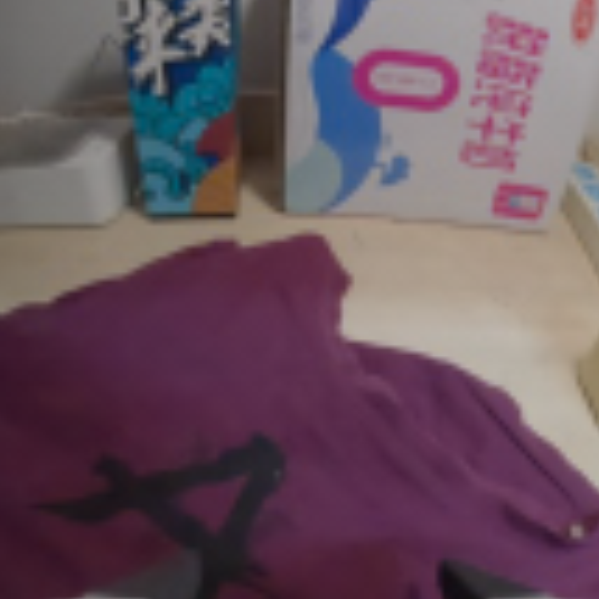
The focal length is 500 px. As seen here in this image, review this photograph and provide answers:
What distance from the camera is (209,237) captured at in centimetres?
34.8

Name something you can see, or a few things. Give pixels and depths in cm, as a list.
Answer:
- purple shirt (271,467): 20.6 cm
- light wooden desk (495,310): 29.9 cm
- blue carton (181,47): 27.1 cm
- white tray (19,170): 32.0 cm

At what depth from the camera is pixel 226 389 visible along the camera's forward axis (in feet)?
0.768

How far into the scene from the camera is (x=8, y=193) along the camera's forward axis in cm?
33.3

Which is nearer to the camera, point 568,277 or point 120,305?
point 120,305

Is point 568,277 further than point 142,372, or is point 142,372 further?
point 568,277

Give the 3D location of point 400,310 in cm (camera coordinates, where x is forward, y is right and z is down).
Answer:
(29.5, 6.2, 0.6)

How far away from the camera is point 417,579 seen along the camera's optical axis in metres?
0.165

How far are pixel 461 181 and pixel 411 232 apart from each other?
0.054m

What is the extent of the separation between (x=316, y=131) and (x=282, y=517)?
0.244m

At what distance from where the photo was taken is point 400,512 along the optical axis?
191 mm

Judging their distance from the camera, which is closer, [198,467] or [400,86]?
[198,467]

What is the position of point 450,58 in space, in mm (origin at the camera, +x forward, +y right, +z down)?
(278, 96, -157)

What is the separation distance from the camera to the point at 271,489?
0.653 feet

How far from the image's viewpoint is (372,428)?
219 mm

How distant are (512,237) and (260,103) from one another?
24.7 centimetres

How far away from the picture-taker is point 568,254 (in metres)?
0.352

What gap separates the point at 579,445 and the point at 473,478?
76 mm
